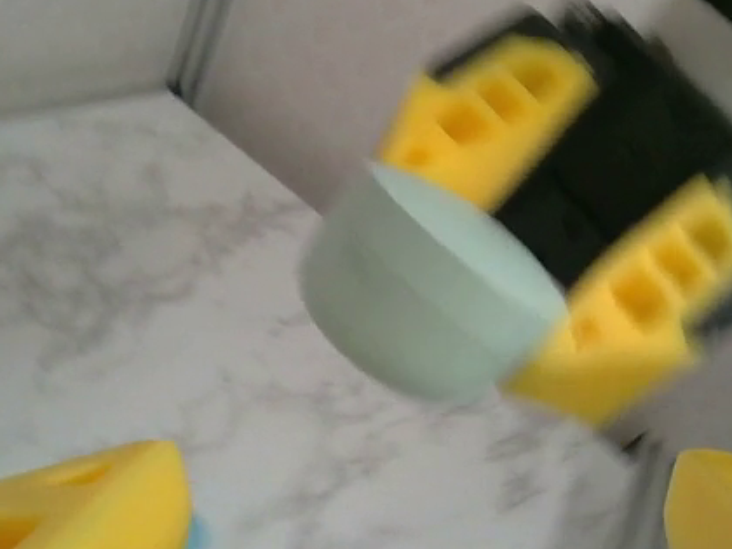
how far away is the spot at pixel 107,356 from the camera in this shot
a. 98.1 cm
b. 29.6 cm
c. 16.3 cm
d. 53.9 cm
d
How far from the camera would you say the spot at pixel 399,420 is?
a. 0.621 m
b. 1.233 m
a
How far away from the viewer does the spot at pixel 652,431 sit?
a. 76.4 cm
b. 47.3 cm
a
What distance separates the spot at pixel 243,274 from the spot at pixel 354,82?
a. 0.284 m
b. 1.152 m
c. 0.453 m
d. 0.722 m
a
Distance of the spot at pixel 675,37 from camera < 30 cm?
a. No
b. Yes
b
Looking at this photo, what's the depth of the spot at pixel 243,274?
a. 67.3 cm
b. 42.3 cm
a
